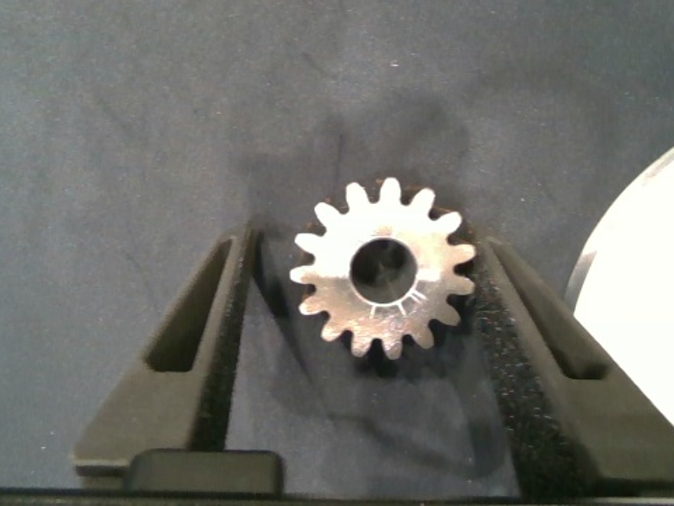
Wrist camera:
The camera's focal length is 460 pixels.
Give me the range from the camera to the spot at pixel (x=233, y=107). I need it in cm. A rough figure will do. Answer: 12
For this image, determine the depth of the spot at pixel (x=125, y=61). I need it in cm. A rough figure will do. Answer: 12
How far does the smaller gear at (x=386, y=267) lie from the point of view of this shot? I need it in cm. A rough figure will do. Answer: 12
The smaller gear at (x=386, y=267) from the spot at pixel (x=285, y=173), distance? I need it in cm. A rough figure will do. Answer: 4
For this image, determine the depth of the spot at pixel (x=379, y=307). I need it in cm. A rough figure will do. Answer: 12
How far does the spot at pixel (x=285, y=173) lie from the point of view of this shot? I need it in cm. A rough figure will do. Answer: 13
